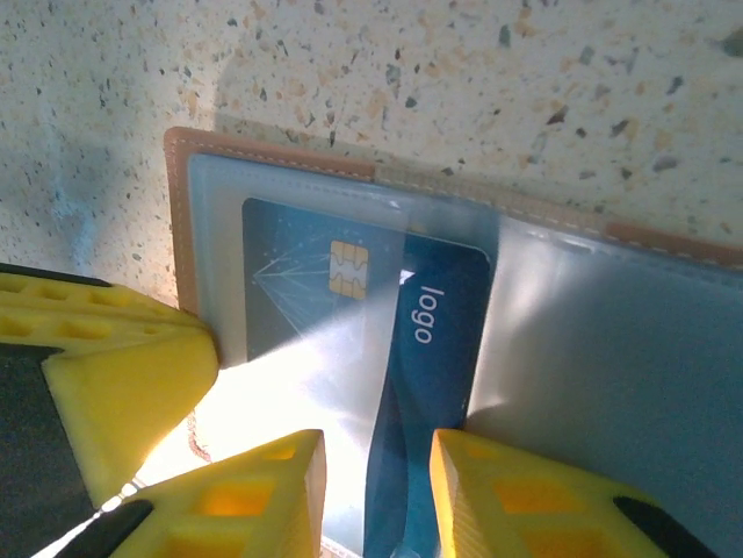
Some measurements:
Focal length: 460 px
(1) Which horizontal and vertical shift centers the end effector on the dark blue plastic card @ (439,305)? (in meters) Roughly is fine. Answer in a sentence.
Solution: You'd go 0.01 metres to the right and 0.03 metres up.
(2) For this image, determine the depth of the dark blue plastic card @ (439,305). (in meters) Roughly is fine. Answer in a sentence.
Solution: The depth is 0.08 metres.
